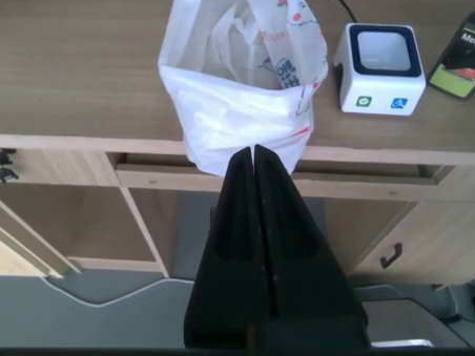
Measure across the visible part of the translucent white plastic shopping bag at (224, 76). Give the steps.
Actual size ≈ 18.3 cm
Opposite edges: (161, 76), (325, 76)
Size in pixels = 325 − 161 = 164 px
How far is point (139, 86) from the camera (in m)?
0.518
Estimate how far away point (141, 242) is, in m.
1.029
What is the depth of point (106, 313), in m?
1.043
